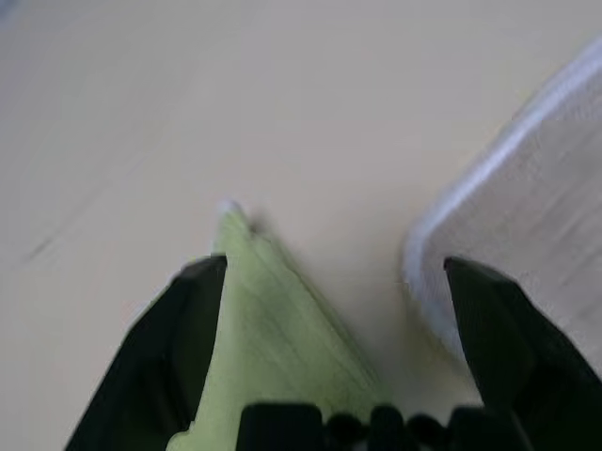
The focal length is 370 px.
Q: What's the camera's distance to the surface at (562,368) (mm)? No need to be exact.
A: 70 mm.
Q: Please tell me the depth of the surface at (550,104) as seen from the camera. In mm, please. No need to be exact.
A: 209 mm.
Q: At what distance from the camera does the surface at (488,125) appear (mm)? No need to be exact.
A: 221 mm.
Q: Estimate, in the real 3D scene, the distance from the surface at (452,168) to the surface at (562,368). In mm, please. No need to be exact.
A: 169 mm.
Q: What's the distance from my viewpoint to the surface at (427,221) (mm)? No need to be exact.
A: 216 mm.
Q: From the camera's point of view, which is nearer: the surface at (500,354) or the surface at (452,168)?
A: The surface at (500,354).
